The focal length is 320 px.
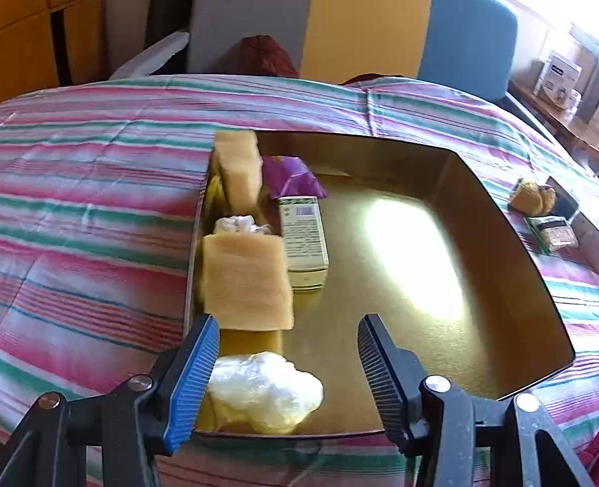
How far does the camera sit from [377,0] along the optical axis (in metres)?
0.775

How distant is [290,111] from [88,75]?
42.54 inches

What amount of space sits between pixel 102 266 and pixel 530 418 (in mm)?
294

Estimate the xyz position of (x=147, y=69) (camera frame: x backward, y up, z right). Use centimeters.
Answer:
(-64.5, 42.6, -37.0)

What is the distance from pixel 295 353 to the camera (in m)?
0.220

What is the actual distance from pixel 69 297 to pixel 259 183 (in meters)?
0.192

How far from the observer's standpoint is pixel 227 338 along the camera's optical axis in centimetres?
20.4

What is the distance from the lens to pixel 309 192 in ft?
0.969

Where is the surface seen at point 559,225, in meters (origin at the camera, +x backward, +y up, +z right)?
(-0.351, 0.022, 0.373)

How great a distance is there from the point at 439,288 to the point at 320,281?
117mm

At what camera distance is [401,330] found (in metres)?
0.243

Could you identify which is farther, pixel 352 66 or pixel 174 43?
pixel 352 66

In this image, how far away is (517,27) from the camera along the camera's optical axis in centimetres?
77.7

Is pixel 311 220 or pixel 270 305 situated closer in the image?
pixel 270 305

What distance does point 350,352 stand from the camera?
226 millimetres

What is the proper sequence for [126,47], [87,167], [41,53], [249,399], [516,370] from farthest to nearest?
[126,47] > [41,53] > [87,167] > [516,370] > [249,399]

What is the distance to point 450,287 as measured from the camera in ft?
0.911
